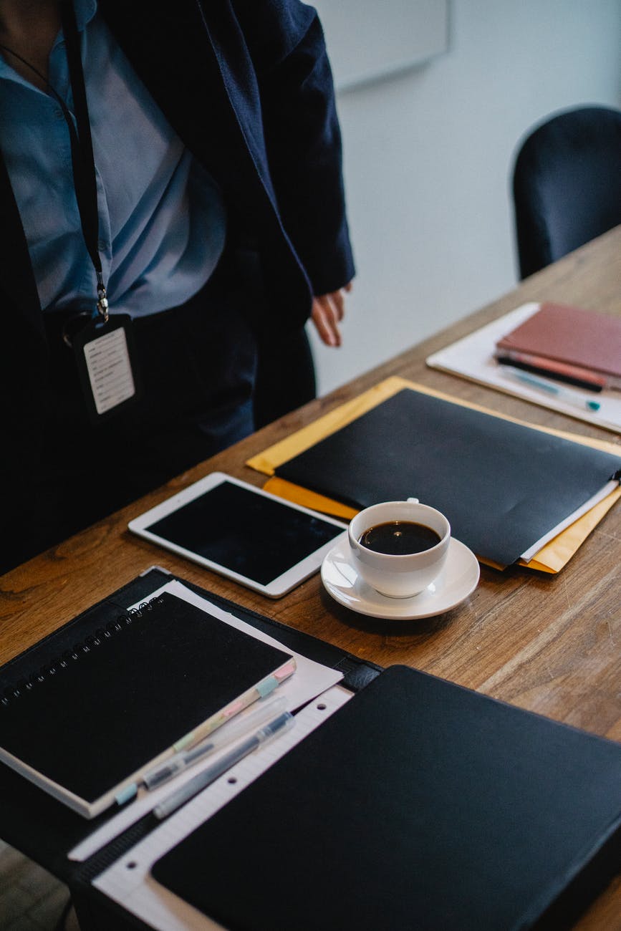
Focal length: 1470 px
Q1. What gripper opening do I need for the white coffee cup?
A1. Around 9cm, I'd say.

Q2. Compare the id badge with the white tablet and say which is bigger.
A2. Probably the white tablet.

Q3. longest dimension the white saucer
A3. My estimate is 13cm.

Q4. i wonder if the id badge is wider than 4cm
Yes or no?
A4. Yes

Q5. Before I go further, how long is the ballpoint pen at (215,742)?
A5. around 13cm

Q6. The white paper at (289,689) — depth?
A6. 122cm.

